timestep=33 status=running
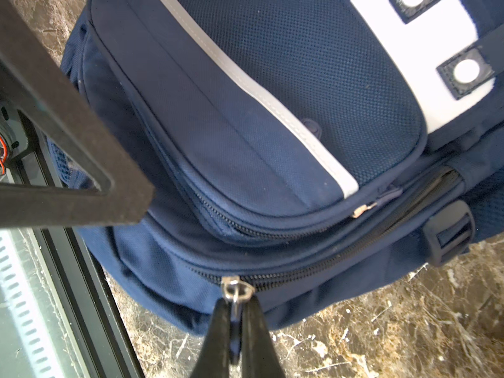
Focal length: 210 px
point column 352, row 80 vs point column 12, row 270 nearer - point column 352, row 80
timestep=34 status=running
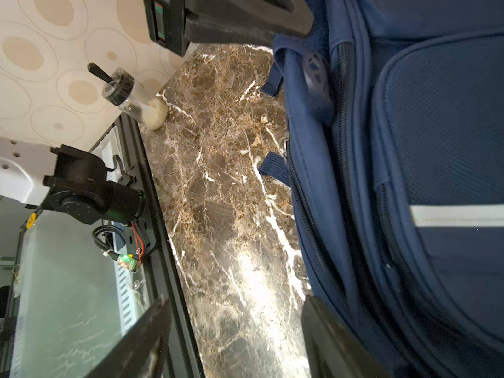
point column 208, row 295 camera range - 28.0 centimeters
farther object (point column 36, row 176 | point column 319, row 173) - point column 36, row 176
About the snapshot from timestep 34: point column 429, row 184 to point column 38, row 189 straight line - 36.1 centimeters
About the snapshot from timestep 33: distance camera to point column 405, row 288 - 20.5 centimeters
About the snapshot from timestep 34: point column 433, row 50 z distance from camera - 13.4 centimeters
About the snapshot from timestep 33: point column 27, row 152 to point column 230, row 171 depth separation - 12.6 centimeters
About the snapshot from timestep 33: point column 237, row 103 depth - 11.0 centimeters
